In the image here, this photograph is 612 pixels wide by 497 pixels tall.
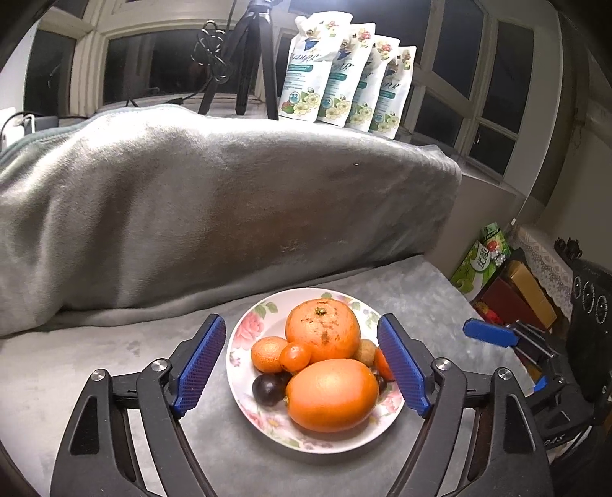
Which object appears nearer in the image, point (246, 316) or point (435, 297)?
point (246, 316)

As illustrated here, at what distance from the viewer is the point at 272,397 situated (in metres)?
0.165

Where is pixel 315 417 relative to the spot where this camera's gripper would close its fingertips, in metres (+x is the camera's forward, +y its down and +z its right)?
(0.011, 0.084, 0.011)

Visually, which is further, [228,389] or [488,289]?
[488,289]

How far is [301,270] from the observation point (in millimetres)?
313

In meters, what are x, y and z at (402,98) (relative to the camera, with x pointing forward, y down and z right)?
(0.374, -0.321, 0.209)

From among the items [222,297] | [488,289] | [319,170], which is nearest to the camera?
[319,170]

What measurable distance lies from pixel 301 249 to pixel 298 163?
0.113 meters

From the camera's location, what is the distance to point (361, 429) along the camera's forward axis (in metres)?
0.159

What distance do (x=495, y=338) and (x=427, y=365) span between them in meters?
0.164

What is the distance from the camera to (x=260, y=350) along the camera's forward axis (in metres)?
0.190

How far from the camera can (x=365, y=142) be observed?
23.9cm

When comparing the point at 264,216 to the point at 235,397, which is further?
the point at 264,216

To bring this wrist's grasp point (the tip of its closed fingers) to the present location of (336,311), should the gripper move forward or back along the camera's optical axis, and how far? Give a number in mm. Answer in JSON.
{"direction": "forward", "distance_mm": 84}

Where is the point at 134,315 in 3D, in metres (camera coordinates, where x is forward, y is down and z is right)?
(0.219, 0.072, -0.197)

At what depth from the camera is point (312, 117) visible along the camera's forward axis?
1.165 ft

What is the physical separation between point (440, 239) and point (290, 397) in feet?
1.573

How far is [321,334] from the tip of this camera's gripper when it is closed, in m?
0.077

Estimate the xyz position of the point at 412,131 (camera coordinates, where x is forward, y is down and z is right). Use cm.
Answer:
(115.8, -73.8, 67.0)

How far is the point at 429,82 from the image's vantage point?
3.183ft

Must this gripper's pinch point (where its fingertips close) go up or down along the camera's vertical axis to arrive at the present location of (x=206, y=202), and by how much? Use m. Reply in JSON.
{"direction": "up", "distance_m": 0.079}

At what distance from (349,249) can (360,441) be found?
0.802 feet

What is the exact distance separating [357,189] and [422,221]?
17.8cm

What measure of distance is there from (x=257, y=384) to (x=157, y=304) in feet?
0.523

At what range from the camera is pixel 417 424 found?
0.177 meters

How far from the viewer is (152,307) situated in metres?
0.236

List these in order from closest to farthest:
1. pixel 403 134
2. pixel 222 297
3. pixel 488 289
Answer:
pixel 222 297 < pixel 488 289 < pixel 403 134
